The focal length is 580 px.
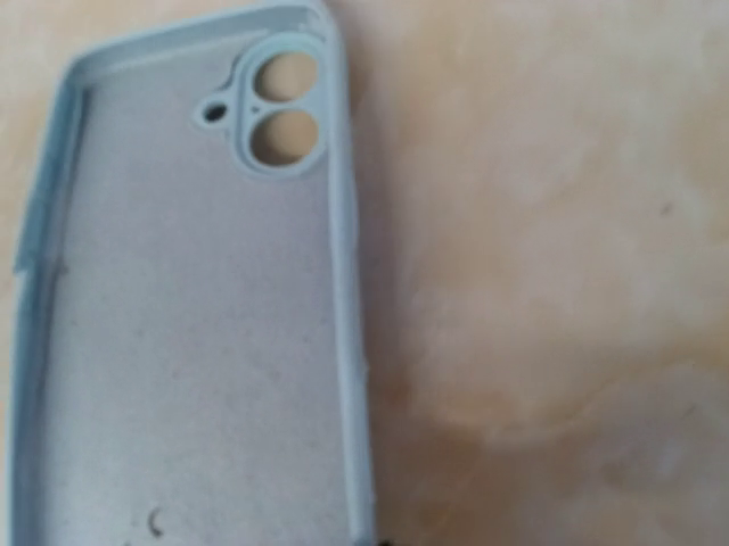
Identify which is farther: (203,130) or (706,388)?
(203,130)

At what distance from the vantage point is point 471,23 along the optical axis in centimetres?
13.0

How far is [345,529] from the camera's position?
0.103m

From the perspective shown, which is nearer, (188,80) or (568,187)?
(568,187)

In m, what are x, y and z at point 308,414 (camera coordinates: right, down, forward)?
(-0.010, 0.027, 0.108)

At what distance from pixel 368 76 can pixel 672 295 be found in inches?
3.29

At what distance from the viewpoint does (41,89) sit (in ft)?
0.526

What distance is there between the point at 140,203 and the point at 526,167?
3.49 inches

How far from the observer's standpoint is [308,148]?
0.438ft

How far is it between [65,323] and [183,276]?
0.105 ft

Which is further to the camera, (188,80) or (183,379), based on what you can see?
(188,80)

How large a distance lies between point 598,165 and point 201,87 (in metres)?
0.096

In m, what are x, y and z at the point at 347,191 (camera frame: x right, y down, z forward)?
(-0.002, -0.018, 0.124)

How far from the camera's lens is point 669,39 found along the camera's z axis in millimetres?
118

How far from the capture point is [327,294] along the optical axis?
11.5cm

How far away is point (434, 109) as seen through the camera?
128 mm

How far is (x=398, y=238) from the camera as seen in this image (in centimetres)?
12.5

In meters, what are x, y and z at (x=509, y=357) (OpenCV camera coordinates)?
(0.030, 0.017, 0.114)

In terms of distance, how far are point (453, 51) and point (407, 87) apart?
1.4 cm

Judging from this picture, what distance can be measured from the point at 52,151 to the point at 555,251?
0.126 m

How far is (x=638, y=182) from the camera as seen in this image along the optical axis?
11.4 cm
